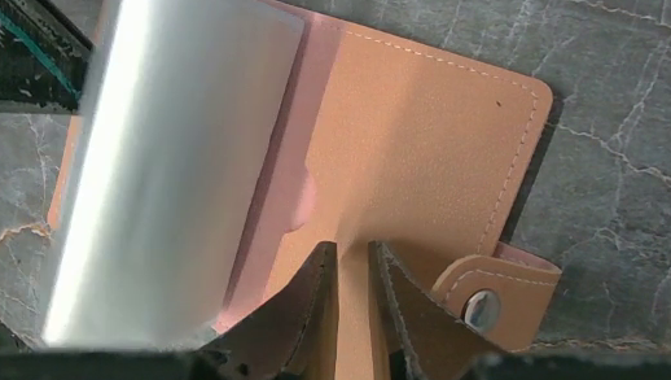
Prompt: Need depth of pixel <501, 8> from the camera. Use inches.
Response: 5.5 inches

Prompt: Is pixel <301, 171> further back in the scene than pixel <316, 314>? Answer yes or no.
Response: yes

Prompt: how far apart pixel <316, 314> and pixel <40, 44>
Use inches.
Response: 4.3 inches

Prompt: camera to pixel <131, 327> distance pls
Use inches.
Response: 6.8 inches

